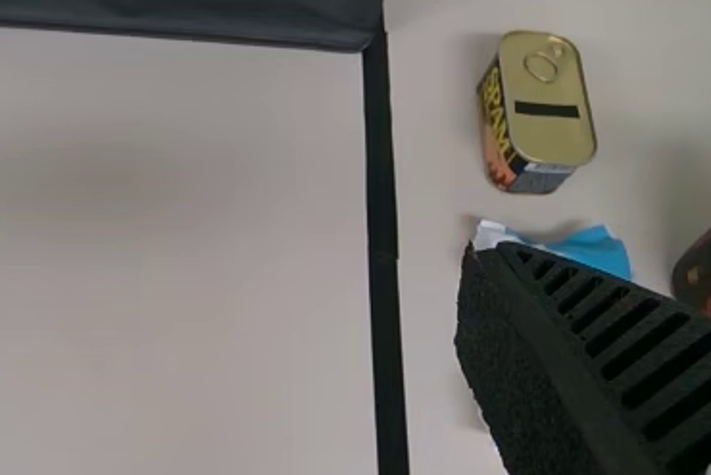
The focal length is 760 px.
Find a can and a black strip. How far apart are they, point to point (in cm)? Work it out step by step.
Can: pixel (533, 89), depth: about 48.3 cm
Black strip: pixel (379, 143), depth: about 50.7 cm
Offset across the image: about 10.0 cm
Depth offset = 50.7 - 48.3 = 2.4 cm
Straight-line distance = sqrt(offset across the image^2 + depth offset^2) = sqrt(10.0^2 + 2.4^2) = 10.3 cm
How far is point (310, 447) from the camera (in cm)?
42.2
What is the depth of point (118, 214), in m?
0.47
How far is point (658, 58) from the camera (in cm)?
55.7
